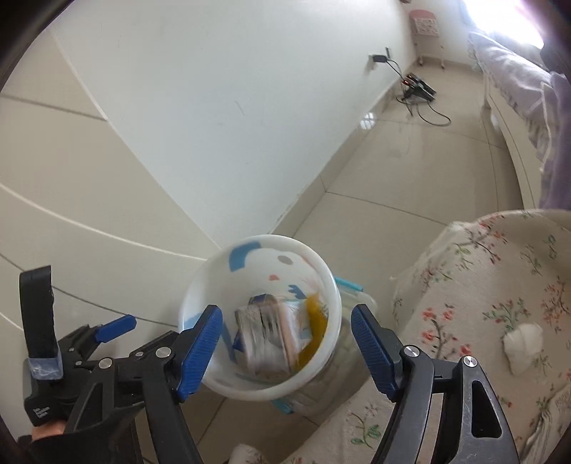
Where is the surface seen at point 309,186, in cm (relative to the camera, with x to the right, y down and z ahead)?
(6.8, -20.0, 65.2)

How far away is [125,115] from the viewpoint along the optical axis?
0.228 meters

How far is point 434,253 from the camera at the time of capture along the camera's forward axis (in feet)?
0.690

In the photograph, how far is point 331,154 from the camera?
2.281 feet

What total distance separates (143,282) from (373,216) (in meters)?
0.587

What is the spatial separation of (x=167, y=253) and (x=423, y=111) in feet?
4.250

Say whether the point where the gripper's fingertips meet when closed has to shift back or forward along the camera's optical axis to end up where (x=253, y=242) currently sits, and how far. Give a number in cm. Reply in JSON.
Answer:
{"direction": "forward", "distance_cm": 13.8}

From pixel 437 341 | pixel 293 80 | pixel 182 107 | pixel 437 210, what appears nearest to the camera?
pixel 437 341

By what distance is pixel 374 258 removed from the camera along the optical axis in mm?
531

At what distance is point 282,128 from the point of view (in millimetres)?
499

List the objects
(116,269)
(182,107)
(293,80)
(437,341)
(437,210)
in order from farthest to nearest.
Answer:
1. (437,210)
2. (293,80)
3. (182,107)
4. (116,269)
5. (437,341)

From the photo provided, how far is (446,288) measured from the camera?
0.145 m

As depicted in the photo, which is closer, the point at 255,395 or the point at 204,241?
the point at 255,395

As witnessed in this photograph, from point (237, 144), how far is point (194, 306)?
340 millimetres

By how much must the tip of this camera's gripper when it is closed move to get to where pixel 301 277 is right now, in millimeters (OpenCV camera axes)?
(19, -1, 171)

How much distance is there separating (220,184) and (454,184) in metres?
0.714

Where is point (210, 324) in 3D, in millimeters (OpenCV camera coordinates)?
(-36, 34, 96)

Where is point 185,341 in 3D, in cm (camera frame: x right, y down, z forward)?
(-4.3, 3.7, 7.9)

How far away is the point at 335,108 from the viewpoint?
63.3 cm

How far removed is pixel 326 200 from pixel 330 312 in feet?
1.843

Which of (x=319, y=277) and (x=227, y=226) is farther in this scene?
(x=227, y=226)

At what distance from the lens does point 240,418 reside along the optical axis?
411mm

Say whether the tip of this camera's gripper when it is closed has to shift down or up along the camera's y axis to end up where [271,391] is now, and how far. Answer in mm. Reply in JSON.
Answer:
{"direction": "down", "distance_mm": 88}

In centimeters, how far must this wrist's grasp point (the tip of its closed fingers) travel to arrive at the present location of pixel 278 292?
24.3

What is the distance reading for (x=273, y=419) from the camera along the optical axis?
0.391m

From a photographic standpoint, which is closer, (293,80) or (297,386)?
(297,386)

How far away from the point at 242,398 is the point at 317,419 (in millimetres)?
309
